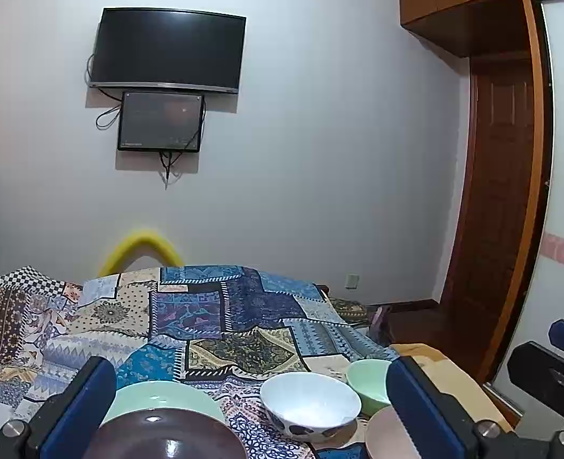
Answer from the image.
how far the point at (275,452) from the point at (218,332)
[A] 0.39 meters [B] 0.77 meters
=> A
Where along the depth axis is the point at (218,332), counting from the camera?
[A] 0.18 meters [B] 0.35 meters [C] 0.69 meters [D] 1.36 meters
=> C
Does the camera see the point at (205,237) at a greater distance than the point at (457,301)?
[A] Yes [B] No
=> B
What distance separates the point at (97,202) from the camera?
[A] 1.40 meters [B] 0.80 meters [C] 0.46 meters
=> A
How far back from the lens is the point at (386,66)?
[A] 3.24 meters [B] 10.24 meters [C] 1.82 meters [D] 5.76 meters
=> C
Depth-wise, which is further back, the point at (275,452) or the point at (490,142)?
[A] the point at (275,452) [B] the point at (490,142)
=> B
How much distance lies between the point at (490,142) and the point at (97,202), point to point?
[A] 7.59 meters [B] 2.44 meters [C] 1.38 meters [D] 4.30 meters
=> B
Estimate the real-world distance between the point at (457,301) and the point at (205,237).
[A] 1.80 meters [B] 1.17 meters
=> A
